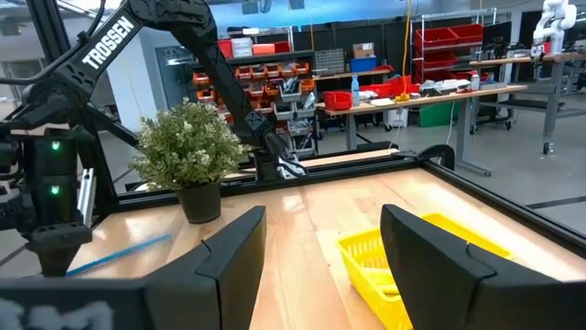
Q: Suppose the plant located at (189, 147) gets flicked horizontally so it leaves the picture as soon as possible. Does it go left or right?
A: left
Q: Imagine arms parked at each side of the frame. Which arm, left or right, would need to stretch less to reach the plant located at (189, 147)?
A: left
